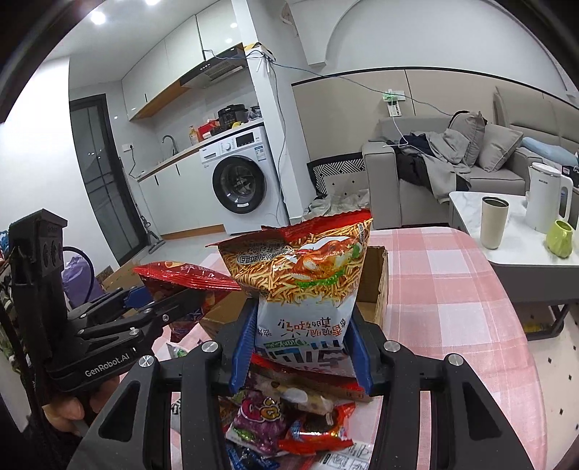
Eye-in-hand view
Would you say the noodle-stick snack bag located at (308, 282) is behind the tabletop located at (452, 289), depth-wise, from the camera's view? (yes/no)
No
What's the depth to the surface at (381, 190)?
About 49.5in
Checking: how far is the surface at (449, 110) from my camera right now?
About 51.9in
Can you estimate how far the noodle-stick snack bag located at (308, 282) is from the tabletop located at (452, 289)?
About 13.0in
